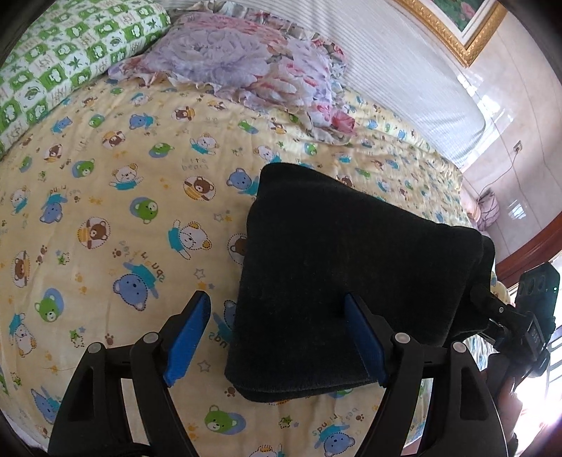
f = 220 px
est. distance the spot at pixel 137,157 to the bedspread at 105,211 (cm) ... 7
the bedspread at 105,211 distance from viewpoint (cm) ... 14
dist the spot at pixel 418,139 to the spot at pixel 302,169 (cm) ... 60
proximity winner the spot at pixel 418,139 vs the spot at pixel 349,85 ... spot at pixel 349,85
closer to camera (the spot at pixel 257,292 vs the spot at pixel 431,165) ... spot at pixel 257,292
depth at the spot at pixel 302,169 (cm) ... 16
